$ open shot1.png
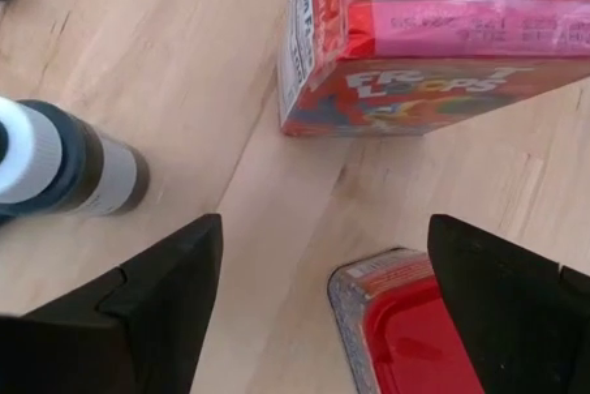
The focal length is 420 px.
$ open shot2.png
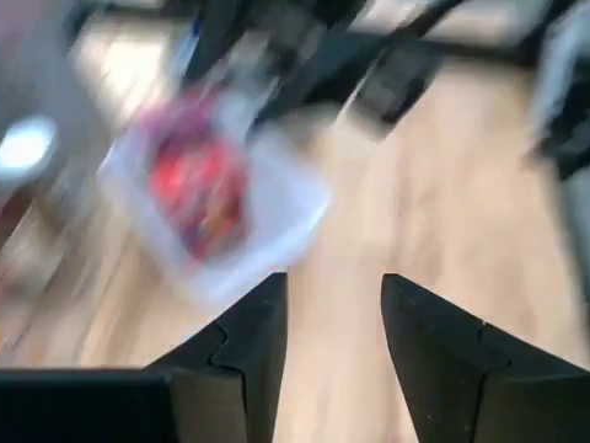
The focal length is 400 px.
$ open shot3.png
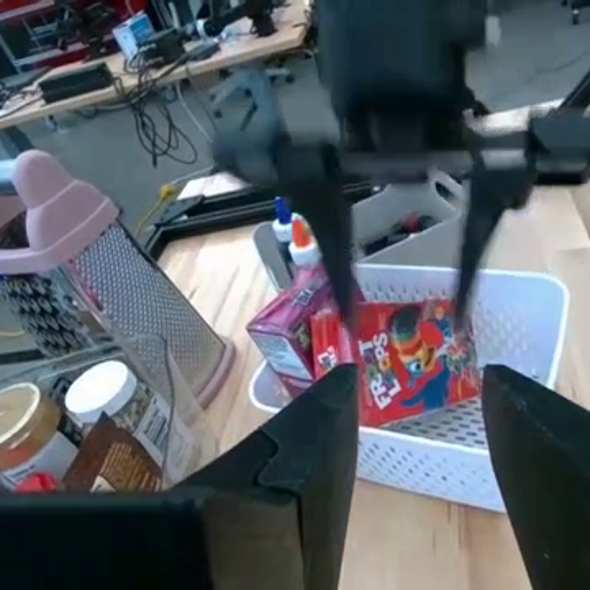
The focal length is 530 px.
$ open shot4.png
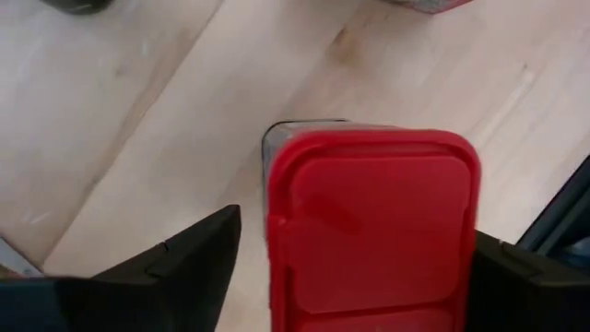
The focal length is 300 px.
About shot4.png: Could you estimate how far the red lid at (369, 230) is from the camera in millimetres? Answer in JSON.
{"estimate_mm": 63}
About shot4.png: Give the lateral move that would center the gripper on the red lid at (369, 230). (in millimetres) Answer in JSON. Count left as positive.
{"left_mm": -5}
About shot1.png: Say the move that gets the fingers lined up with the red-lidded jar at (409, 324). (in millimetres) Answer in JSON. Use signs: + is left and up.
{"left_mm": -24, "up_mm": -30}
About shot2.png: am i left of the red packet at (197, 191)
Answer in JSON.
{"estimate": false}
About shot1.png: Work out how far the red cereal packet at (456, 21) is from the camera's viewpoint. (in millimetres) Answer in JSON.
{"estimate_mm": 87}
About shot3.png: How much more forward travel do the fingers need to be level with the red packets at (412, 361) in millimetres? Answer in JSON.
{"estimate_mm": 220}
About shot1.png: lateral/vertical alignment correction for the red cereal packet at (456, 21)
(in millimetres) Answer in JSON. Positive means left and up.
{"left_mm": -24, "up_mm": 53}
